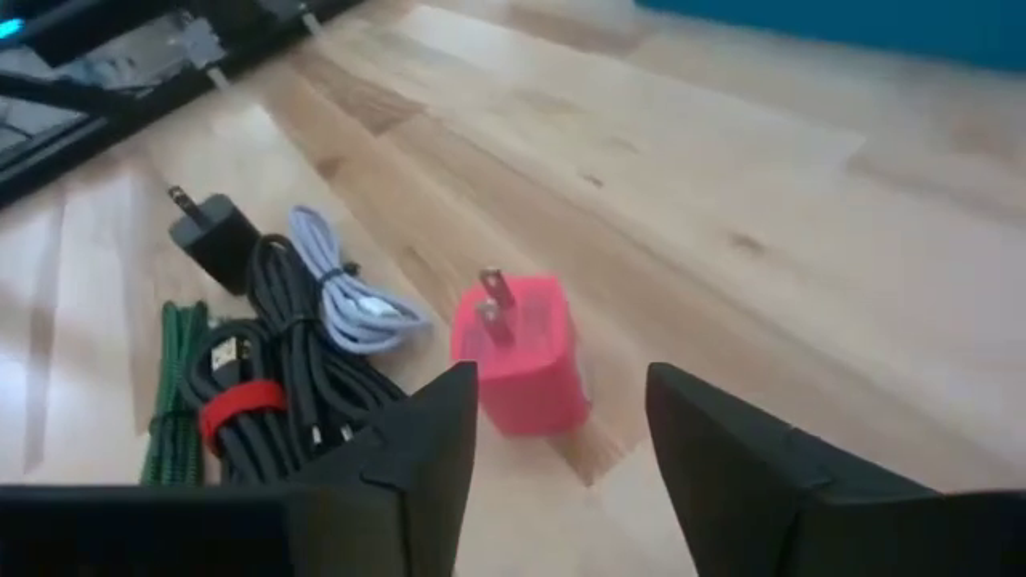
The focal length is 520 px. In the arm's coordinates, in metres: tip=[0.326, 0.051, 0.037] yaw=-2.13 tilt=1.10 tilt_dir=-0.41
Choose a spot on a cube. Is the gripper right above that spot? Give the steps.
Cube: at (517, 356)
Where the gripper would land: (608, 480)
Error right in the picture ≈ -0.017 m
Error up in the picture ≈ 0.022 m
Picture right, in the arm's axes = (cos(yaw), sin(yaw)) = (cos(-2.13), sin(-2.13)) = (-0.531, -0.848)
Picture up, in the arm's axes = (-sin(yaw), cos(yaw)) = (0.848, -0.531)
Move = error right × picture right + error up × picture up = -0.017 × (-0.531, -0.848) + 0.022 × (0.848, -0.531) = (0.028, 0.003) m
Goal = tip + move = (0.326, 0.051) + (0.028, 0.003) = (0.354, 0.054) m
Distance to move = √(0.028² + 0.003²) = 0.028 m
Lined up (within 0.02 m)? 0.028 ≥ 0.02, so no
